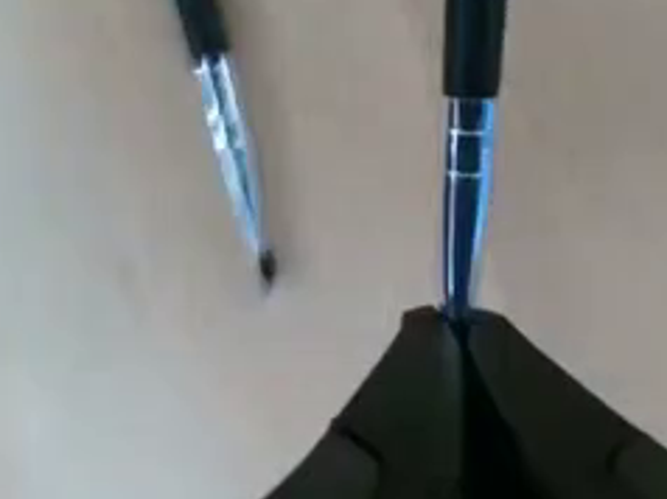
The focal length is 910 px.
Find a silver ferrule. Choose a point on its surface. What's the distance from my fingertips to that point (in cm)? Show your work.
Where the fingertips would meet: pixel (465, 355), depth ≈ 10.9 cm
Silver ferrule: pixel (234, 149), depth ≈ 13.8 cm
Ahead = object depth - fingertip depth = 13.8 - 10.9 = 2.9 cm
Right of the fingertips ≈ -3.2 cm
Down from the fingertips ≈ -2.6 cm
Total distance = √(ahead² + right² + down²) = √(2.9² + (-3.2)² + (-2.6)²) = 5.0 cm
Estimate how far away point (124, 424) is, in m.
0.157
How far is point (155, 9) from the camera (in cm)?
13.2
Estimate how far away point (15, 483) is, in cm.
16.3
